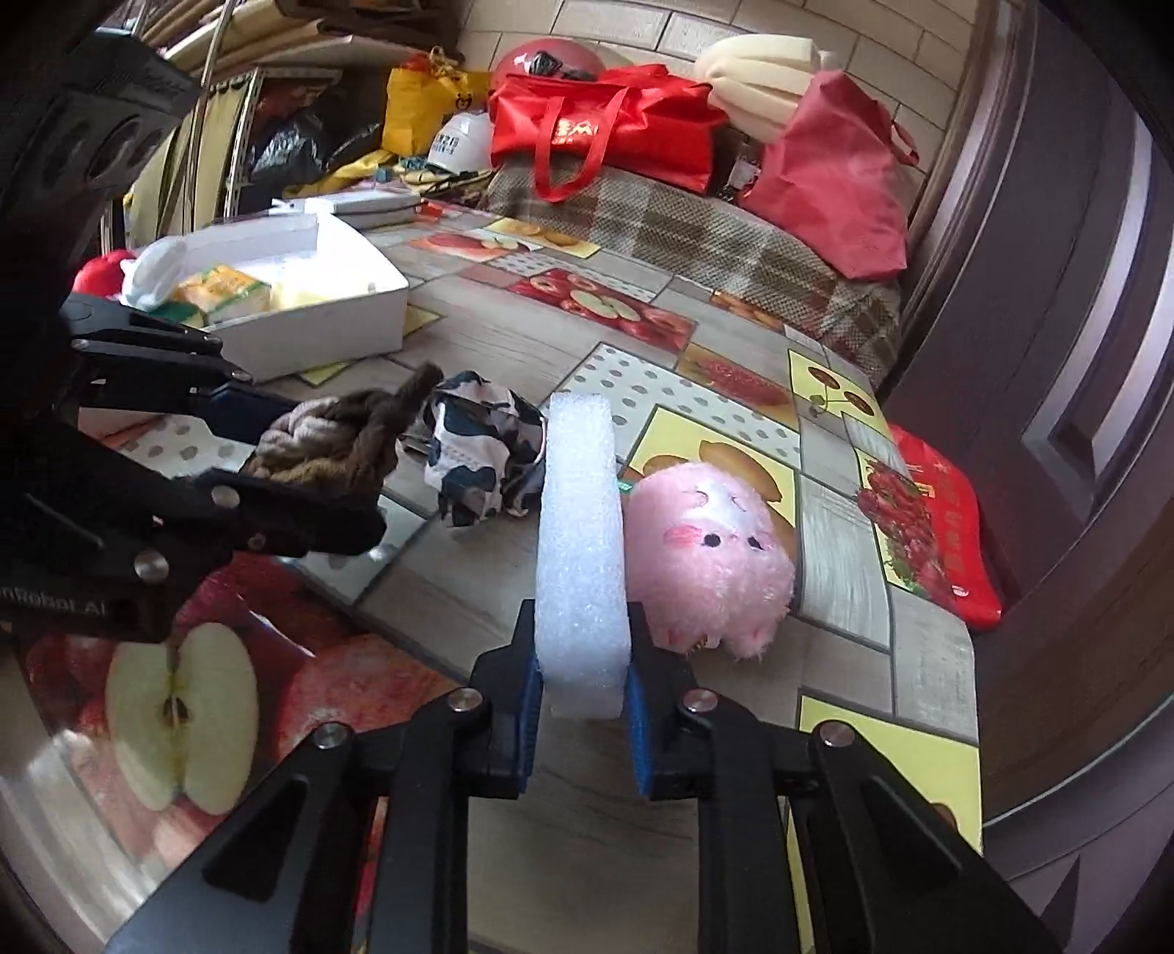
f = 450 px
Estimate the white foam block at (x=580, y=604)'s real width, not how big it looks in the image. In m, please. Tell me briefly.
0.019m, roughly.

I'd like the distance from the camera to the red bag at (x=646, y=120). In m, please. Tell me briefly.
About 0.498m from the camera.

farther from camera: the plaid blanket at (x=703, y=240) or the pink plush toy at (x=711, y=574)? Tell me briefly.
The farther one is the plaid blanket.

